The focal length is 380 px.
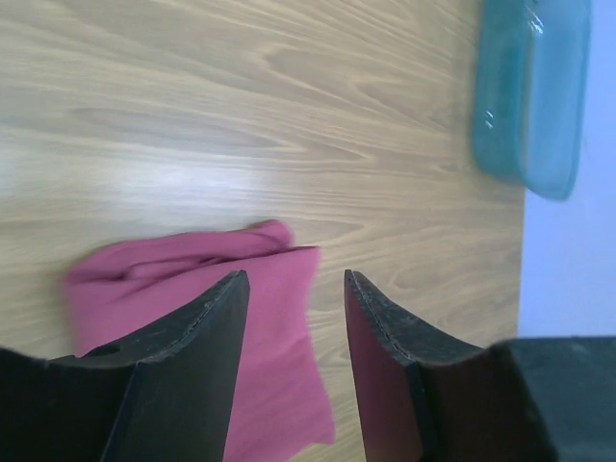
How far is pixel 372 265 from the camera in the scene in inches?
16.40

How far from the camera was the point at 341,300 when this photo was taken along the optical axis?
1.278 ft

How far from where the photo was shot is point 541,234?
0.682 meters

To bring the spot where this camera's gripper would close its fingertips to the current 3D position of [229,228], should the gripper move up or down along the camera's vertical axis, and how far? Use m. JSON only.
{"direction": "up", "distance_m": 0.023}

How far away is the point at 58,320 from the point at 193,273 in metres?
0.086

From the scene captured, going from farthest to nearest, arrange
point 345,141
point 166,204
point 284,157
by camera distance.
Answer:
point 345,141 → point 284,157 → point 166,204

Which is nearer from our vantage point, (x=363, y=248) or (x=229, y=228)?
(x=229, y=228)

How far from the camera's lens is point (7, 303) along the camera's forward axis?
215 mm

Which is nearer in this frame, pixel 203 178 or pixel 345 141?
pixel 203 178

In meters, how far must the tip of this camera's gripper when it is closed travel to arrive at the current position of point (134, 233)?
0.159

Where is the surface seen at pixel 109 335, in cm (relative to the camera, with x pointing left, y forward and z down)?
(12.9, 24.0, 6.4)

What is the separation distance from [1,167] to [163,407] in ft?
0.718

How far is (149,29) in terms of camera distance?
10.06 inches

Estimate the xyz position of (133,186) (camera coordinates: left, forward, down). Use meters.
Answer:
(0.121, 0.255, -0.034)

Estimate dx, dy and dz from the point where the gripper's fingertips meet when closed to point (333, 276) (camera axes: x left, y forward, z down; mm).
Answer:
(-29, 231, 24)

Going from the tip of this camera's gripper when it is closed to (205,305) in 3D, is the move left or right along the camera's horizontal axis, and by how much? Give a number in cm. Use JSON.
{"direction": "left", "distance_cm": 2.3}

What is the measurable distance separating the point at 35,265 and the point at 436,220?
42.9 centimetres

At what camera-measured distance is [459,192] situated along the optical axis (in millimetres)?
528

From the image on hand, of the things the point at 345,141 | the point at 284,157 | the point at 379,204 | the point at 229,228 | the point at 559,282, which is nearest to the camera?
the point at 229,228

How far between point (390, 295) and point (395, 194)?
0.117 meters

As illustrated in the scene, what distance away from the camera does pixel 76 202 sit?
0.235 metres

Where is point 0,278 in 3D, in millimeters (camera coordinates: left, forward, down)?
(177, 213, 24)

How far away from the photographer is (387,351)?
0.071m

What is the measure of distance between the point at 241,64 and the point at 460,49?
0.354m

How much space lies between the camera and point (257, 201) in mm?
319

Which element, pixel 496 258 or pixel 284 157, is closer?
pixel 284 157

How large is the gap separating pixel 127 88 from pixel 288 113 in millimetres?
133
